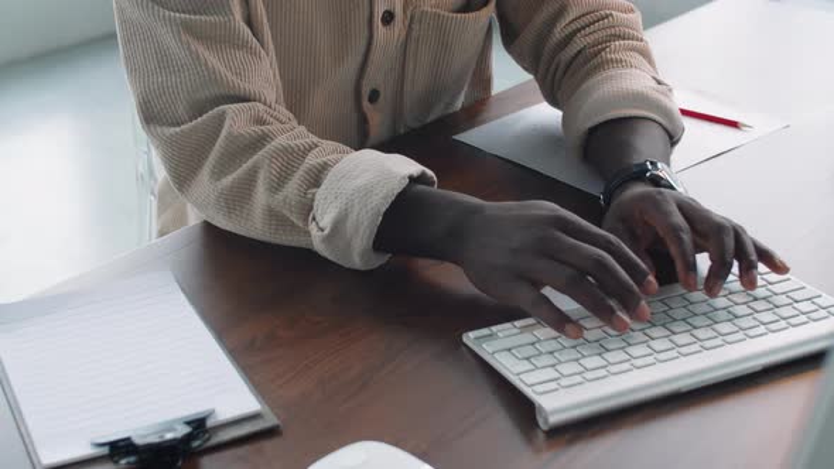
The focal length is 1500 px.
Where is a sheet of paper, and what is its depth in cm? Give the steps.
Position in the image: (551, 147)
Endpoints: (458, 139), (786, 125)
Apparent size = √((786 − 458)² + (139 − 125)²) = 328 px
Real size ≈ 34.6 cm
Distance from the camera = focal length × real size / apparent size = 1500 × 34.6 / 328 = 158.2 cm
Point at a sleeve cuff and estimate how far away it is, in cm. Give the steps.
Position in the image: (359, 205)
Endpoints: (324, 256), (395, 154)
Apparent size = √((395 − 324)² + (256 − 154)²) = 124 px
Real size ≈ 10.7 cm
Distance from the camera = focal length × real size / apparent size = 1500 × 10.7 / 124 = 129.4 cm
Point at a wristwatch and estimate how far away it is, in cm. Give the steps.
Position in the image: (642, 174)
Endpoints: (600, 194), (673, 173)
Apparent size = √((673 − 600)² + (194 − 173)²) = 76 px
Real size ≈ 7.2 cm
Distance from the camera = focal length × real size / apparent size = 1500 × 7.2 / 76 = 142.1 cm
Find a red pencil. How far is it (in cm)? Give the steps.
Position in the image: (715, 119)
Endpoints: (680, 110), (752, 127)
Apparent size = √((752 − 680)² + (127 − 110)²) = 74 px
Real size ≈ 8.0 cm
Distance from the camera = focal length × real size / apparent size = 1500 × 8.0 / 74 = 162.2 cm
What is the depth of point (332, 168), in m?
1.31
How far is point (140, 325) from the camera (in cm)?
124.6
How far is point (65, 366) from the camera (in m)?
1.20
